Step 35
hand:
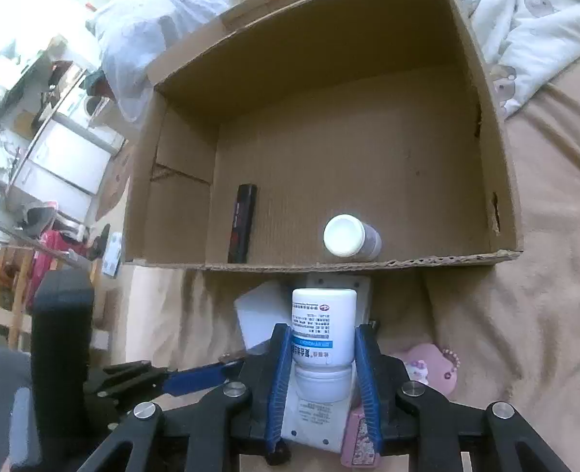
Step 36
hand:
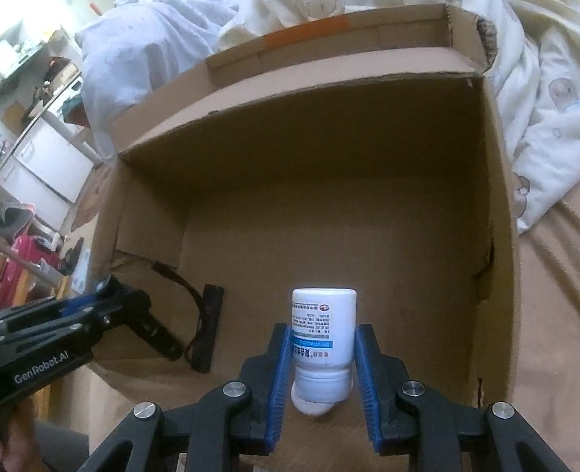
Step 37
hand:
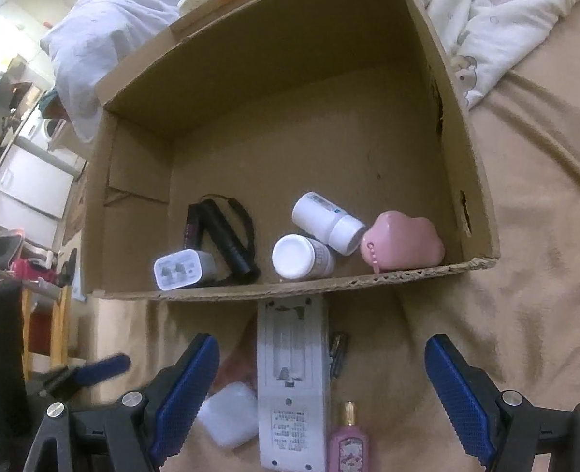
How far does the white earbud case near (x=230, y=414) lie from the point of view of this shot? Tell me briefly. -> It's roughly 17.6 centimetres from the lens.
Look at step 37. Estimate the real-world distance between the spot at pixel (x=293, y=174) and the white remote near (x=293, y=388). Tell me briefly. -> 15.8 centimetres or so.
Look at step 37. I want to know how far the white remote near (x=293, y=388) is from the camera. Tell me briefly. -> About 16.3 centimetres.
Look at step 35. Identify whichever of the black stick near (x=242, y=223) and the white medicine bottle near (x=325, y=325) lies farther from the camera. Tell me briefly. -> That would be the black stick.
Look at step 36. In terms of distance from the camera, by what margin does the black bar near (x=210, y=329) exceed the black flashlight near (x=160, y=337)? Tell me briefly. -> Something like 4.3 centimetres.
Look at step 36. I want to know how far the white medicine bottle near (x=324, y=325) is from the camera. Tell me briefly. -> Roughly 10.4 centimetres.
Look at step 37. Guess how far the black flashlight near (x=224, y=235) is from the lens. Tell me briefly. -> Around 24.0 centimetres.
